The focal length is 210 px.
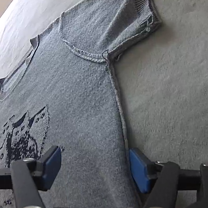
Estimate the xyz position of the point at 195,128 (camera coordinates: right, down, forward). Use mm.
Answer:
(59, 16, 125)

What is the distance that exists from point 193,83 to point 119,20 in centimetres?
12.5

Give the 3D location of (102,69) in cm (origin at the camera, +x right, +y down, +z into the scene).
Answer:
(-0.1, -3.6, 21.6)

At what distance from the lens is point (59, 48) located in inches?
12.08

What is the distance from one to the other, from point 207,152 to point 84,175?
4.00 inches

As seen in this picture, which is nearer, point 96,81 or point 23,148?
point 96,81

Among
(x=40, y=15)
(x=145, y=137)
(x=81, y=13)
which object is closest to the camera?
(x=145, y=137)

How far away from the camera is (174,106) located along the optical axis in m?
0.143

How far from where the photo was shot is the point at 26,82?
13.68 inches

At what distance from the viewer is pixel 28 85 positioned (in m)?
0.336

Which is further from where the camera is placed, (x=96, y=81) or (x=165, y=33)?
(x=96, y=81)

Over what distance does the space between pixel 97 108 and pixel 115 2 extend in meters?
0.156

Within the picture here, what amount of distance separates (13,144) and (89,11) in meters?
0.229

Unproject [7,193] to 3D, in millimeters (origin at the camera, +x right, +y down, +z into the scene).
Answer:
(-113, 108, 215)

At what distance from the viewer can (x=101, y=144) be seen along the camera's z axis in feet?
0.572

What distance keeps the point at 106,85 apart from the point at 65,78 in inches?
3.08

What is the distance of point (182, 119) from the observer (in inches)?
5.31

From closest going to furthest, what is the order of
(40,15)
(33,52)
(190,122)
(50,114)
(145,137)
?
(190,122)
(145,137)
(50,114)
(33,52)
(40,15)

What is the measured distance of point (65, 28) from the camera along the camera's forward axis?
0.322 meters

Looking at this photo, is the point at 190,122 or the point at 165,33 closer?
the point at 190,122

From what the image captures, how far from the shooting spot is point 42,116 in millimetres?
256

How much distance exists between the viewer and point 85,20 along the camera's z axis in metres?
0.291

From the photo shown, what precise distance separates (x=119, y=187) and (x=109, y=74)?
4.21 inches
